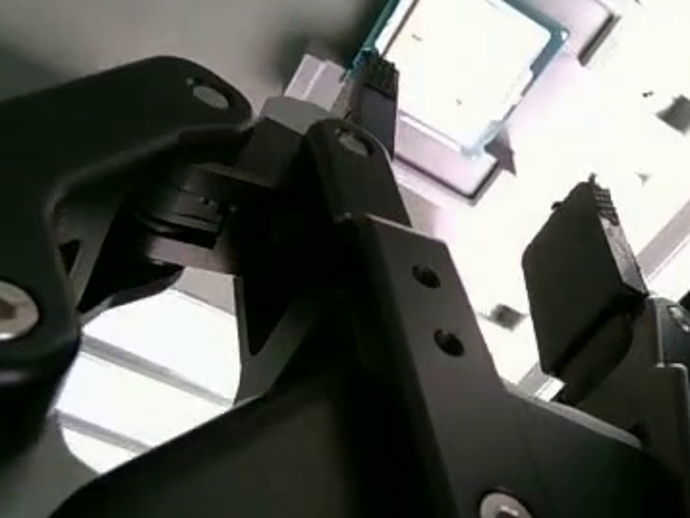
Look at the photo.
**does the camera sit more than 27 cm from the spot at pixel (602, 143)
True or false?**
False.

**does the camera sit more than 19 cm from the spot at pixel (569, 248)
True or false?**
False.

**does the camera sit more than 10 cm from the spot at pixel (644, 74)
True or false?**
True.

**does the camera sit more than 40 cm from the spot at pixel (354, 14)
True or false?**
False.

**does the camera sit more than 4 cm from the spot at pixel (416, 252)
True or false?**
True.

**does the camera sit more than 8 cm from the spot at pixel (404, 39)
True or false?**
True.

